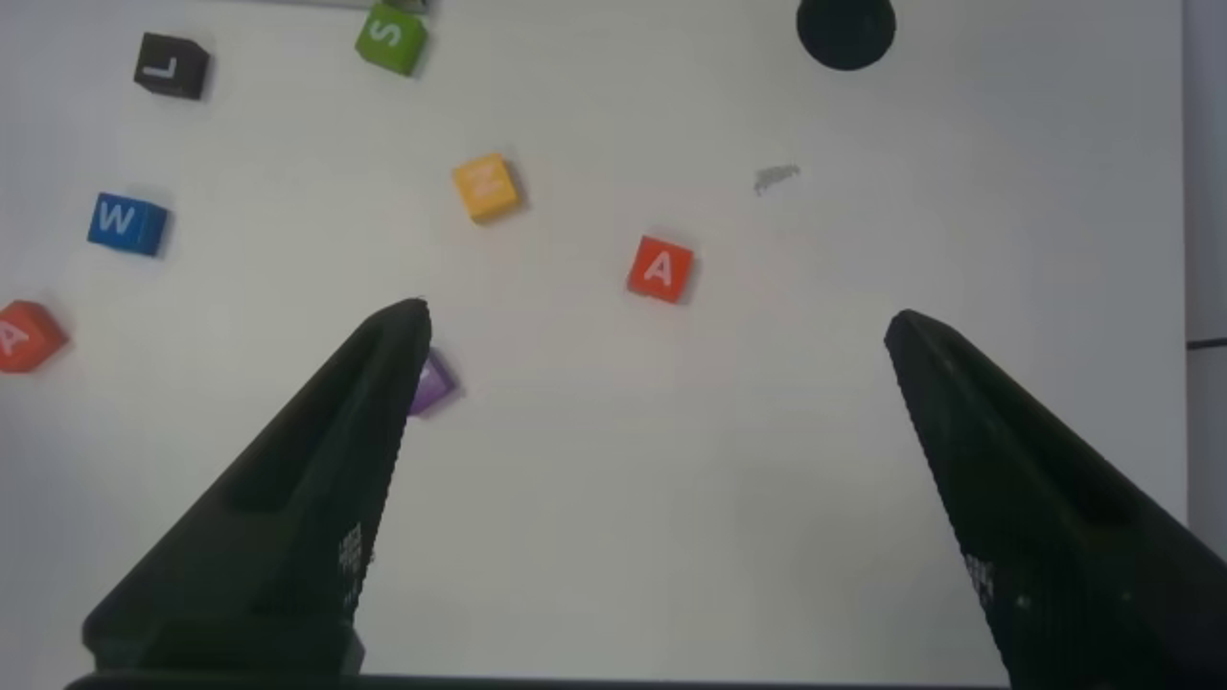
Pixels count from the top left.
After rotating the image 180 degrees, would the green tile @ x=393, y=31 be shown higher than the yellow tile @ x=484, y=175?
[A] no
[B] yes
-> A
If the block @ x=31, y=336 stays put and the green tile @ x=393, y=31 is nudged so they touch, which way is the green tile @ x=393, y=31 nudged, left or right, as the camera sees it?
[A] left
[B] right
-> A
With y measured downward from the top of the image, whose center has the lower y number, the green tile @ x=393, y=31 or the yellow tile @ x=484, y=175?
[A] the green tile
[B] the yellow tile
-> A
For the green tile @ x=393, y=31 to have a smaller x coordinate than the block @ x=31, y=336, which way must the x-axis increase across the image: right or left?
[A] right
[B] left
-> B
